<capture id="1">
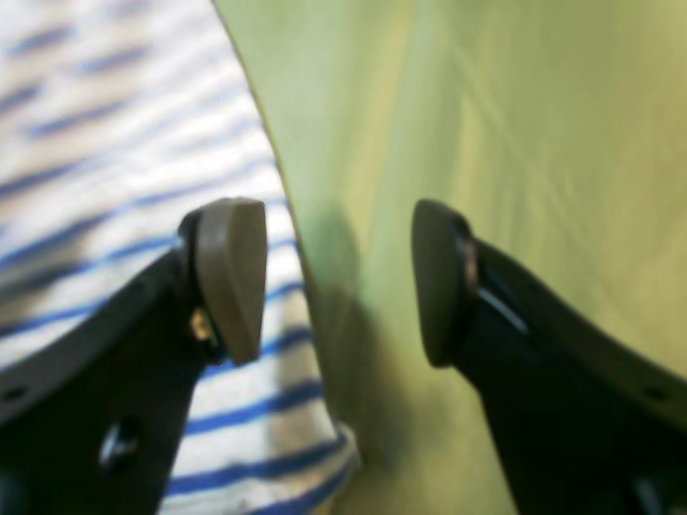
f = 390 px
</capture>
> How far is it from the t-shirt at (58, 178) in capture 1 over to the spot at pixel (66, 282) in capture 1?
I get 0.046 meters.
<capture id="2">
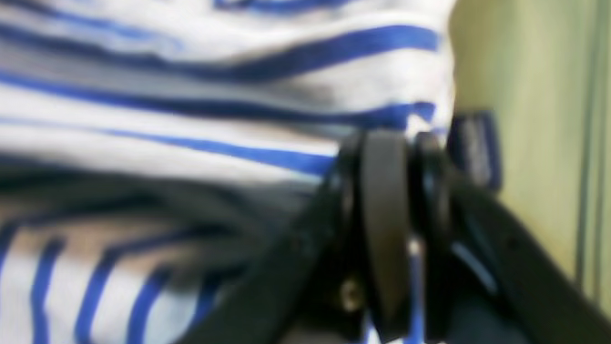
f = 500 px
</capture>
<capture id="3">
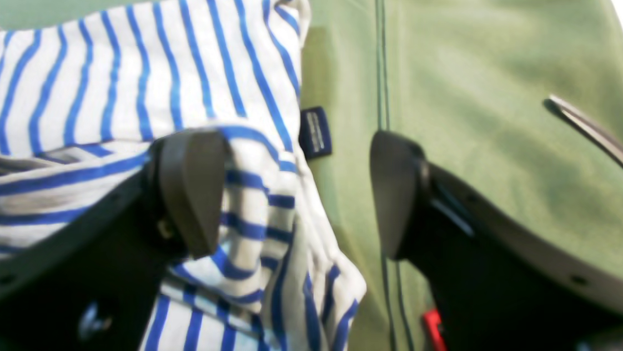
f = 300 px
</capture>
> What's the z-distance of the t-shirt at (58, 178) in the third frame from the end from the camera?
0.163 meters, roughly.
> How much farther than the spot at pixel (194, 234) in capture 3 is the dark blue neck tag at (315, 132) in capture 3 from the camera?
0.100 meters, approximately.
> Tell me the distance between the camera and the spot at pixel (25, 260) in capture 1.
I'd estimate 0.155 meters.
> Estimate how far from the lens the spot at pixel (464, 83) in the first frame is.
0.166 meters or so.
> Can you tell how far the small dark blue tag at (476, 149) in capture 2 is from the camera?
Somewhere near 0.165 meters.
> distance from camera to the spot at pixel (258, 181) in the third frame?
Somewhere near 0.143 meters.
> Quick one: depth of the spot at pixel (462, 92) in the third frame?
I'd estimate 0.203 meters.
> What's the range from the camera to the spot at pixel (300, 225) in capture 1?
It's 0.154 meters away.
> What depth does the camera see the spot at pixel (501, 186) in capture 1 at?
0.155 meters from the camera.
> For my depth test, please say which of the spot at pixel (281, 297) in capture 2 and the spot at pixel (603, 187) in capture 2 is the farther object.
The spot at pixel (603, 187) in capture 2 is farther.
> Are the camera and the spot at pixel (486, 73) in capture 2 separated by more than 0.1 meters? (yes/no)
yes
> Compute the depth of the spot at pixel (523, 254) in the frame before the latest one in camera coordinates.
Estimated at 0.075 meters.
